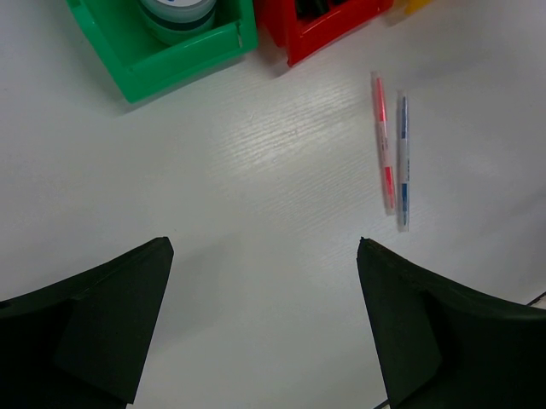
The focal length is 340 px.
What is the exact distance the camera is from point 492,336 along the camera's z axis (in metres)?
0.057

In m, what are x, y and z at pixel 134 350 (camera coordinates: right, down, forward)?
(-0.048, 0.050, 0.113)

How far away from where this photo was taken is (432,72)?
0.368 metres

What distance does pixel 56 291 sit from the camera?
86mm

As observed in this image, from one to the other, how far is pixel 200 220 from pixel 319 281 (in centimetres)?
13.8

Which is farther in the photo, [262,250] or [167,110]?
[262,250]

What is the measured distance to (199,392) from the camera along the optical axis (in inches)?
12.75

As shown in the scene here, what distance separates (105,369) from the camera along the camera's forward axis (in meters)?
0.094

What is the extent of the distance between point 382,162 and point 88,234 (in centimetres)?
29.6

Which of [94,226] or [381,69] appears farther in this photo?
[381,69]

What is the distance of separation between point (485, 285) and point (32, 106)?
50.8 cm

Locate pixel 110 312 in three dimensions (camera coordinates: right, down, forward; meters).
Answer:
(-0.048, 0.031, 0.097)

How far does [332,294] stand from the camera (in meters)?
0.353

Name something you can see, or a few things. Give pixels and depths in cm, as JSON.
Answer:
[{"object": "green bin", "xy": [128, 64], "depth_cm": 24.9}]

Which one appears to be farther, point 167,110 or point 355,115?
point 355,115

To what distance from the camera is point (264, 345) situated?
0.337 meters

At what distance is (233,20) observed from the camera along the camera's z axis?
271 mm

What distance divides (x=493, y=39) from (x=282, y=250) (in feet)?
1.139
